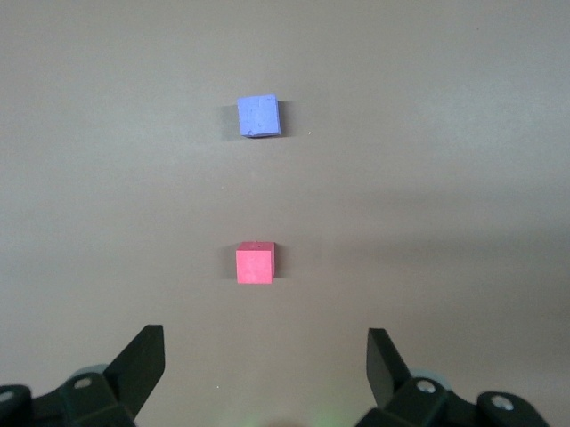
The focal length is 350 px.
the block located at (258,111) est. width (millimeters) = 62
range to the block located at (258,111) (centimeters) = 54
